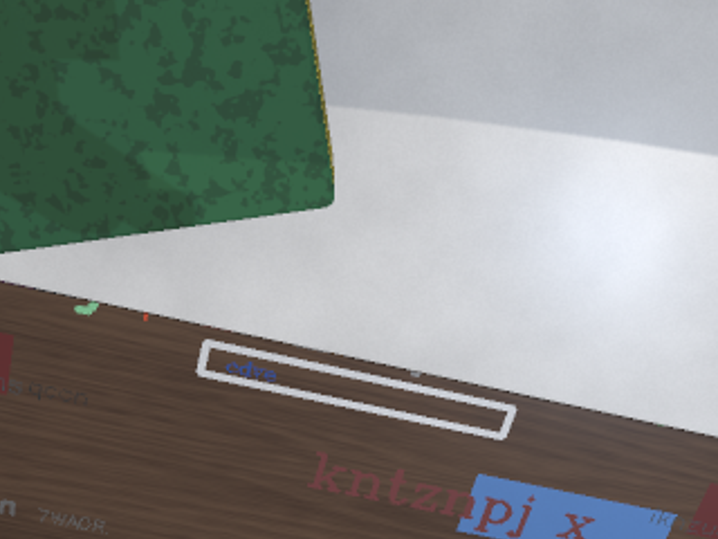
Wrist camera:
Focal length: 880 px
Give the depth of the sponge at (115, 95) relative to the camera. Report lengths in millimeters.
182 mm

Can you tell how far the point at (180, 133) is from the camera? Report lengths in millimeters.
186 mm

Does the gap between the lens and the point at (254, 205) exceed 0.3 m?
no

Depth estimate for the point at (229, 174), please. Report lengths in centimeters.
18.9 cm

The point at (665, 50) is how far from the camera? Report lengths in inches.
8.5 in

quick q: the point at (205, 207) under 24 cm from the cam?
yes

